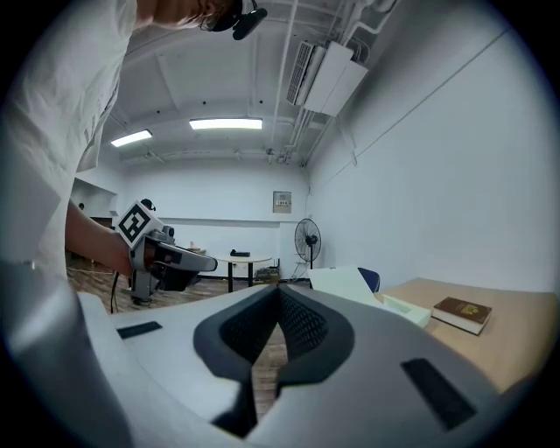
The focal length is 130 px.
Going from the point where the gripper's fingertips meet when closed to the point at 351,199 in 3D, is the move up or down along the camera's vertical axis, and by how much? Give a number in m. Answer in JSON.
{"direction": "up", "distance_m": 0.337}

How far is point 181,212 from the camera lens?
9.257 ft

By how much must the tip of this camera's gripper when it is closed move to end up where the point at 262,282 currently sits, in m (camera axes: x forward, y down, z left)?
(2.544, 1.252, 0.361)

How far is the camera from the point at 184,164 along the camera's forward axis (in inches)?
115.68

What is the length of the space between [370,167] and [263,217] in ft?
7.679

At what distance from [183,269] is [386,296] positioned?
0.775 meters

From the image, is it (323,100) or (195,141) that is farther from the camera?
(195,141)

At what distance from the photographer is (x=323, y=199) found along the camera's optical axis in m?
2.470

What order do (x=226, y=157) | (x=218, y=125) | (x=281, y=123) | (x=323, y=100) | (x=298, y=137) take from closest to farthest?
(x=323, y=100), (x=218, y=125), (x=281, y=123), (x=298, y=137), (x=226, y=157)

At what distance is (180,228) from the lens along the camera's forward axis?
2801 mm

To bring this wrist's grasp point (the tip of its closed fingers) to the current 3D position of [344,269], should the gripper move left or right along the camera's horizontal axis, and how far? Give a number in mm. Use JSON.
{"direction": "right", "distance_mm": 376}

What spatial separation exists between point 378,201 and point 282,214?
217.0 centimetres

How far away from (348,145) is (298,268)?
266.7 cm

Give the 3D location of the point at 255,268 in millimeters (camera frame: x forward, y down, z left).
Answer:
(2925, 1093, 581)

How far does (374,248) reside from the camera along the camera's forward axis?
1.229 meters

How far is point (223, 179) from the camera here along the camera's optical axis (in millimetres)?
3035

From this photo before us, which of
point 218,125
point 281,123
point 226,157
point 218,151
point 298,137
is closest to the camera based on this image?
point 218,125

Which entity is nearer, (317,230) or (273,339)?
(273,339)

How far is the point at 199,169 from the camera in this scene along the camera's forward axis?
2.979 metres

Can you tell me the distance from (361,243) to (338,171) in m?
1.187

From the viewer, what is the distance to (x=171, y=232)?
9.17 inches

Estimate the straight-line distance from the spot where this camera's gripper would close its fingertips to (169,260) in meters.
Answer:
0.195

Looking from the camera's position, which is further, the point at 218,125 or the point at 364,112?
the point at 218,125

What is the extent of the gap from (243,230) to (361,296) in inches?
108.83

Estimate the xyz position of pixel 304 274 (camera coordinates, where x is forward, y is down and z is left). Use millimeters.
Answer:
(2983, 1269, -563)

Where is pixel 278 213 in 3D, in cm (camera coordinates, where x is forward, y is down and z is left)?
(312.3, -16.4, 3.8)

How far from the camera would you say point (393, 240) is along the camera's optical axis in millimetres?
1003
